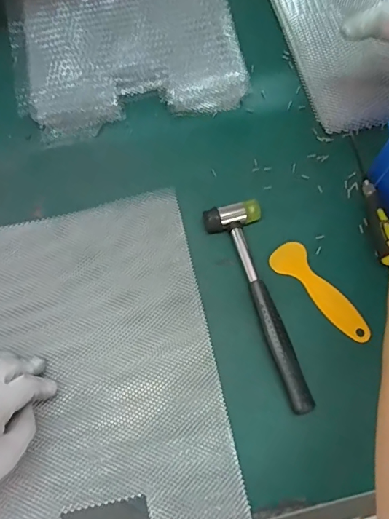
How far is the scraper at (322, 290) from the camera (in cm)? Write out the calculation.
Edges: (275, 249), (371, 337)
Physical size ≈ 13.3 cm
Size in the image = sqrt((371 - 275)^2 + (337 - 249)^2) = 130 px
Focal length ≈ 410 px
Depth = focal length * physical size / size in the image = 410 * 13.3 / 130 = 41.9 cm
